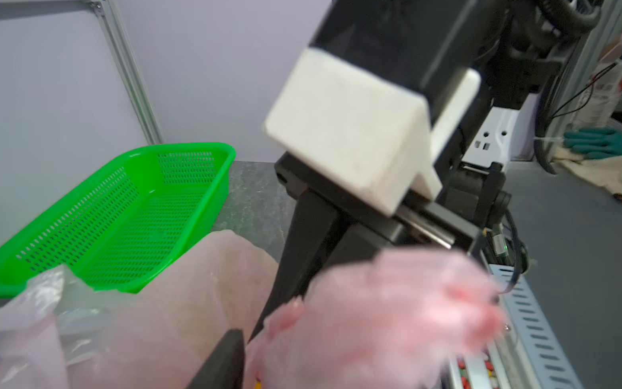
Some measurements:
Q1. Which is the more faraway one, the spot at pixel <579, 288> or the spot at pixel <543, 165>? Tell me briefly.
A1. The spot at pixel <543, 165>, it's more distant.

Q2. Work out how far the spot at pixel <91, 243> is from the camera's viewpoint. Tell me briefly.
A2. I'd estimate 47.0 cm.

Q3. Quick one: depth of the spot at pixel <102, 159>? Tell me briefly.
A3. About 65.9 cm from the camera.

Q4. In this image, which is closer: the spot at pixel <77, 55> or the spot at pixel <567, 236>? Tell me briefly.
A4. The spot at pixel <567, 236> is closer to the camera.

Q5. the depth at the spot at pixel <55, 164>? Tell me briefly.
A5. Around 55.6 cm.

